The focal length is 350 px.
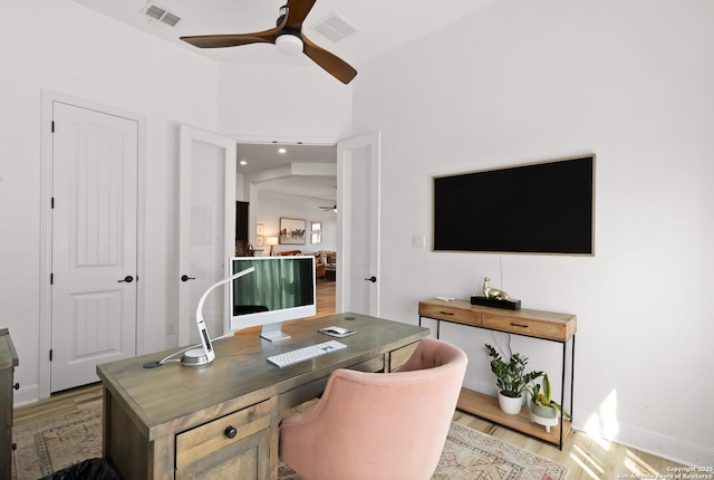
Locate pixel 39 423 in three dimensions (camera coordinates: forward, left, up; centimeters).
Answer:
(239, 216, -125)

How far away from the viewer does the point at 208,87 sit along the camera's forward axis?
3814 mm

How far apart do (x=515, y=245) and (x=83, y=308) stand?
360cm

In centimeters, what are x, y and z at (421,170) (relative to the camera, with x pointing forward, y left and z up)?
(331, -60, 66)

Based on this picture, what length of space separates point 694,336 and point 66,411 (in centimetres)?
418

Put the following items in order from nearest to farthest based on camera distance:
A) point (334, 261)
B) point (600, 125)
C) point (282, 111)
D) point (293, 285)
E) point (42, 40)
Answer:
point (293, 285), point (600, 125), point (42, 40), point (282, 111), point (334, 261)

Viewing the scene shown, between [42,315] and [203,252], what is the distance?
4.38 feet

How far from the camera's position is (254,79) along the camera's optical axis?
3.88m

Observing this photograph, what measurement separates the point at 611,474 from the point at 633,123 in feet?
6.84

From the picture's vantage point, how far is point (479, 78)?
2.94 m

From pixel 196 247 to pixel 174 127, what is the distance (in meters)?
1.23

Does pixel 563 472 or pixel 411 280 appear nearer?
pixel 563 472

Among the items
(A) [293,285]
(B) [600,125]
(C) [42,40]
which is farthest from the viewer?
(C) [42,40]

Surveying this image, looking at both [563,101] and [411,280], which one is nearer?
[563,101]

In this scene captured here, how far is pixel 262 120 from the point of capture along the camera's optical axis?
12.8 feet

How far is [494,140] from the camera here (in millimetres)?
2838

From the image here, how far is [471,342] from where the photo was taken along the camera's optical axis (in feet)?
9.72

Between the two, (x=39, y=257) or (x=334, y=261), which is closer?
(x=39, y=257)

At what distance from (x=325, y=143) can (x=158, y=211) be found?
1.85m

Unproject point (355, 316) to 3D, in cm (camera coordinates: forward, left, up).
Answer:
(240, 1, -52)

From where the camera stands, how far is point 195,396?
3.86 ft

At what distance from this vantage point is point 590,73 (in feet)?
7.84

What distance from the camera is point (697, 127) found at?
80.0 inches
